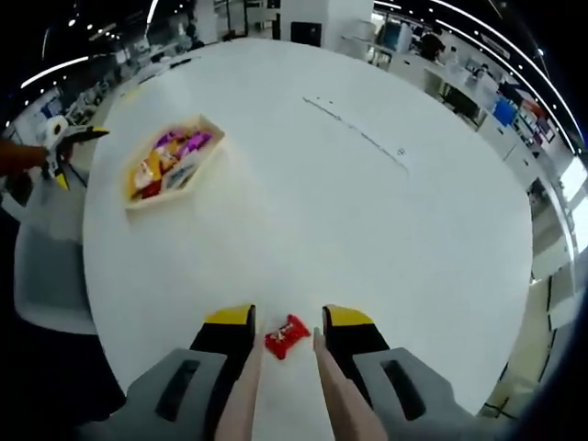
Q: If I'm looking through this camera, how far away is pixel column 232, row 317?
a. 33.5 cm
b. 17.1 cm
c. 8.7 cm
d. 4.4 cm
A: c
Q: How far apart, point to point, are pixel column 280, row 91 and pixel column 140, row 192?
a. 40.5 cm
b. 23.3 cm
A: a
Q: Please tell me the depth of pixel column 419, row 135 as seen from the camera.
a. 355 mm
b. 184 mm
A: a
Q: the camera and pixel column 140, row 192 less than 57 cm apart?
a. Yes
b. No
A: a
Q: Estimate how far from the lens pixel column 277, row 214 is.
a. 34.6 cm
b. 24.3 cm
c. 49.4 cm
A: b
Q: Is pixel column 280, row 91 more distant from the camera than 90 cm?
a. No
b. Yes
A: a
